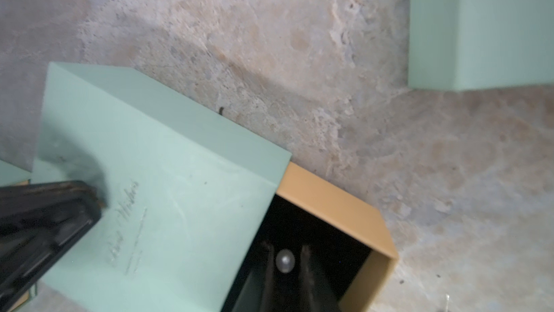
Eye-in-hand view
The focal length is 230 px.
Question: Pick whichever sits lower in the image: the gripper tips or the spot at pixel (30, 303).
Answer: the spot at pixel (30, 303)

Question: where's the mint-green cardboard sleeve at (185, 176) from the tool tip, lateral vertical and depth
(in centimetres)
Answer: 3.9 cm left, then 3.6 cm up, then 0.4 cm forward

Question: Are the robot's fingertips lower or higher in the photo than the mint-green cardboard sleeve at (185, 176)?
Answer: lower

